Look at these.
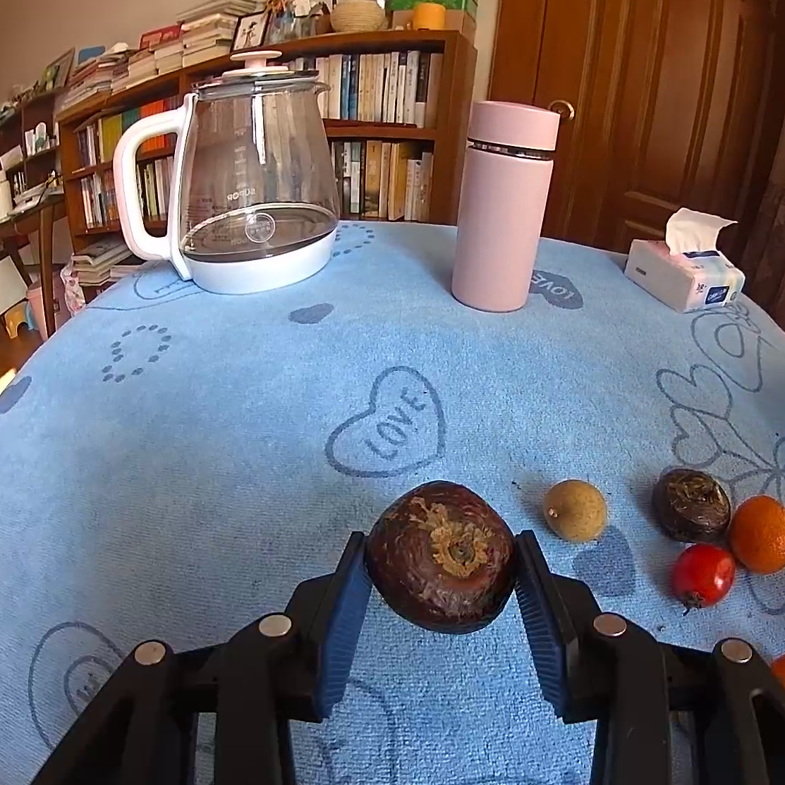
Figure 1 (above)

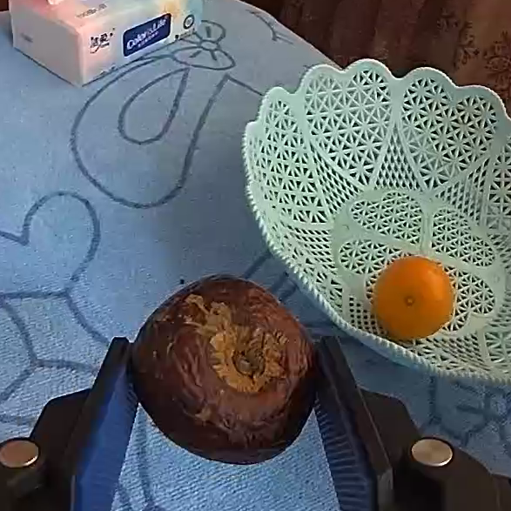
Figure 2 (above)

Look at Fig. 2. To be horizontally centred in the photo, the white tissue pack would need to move right.
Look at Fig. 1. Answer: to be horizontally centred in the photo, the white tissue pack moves left.
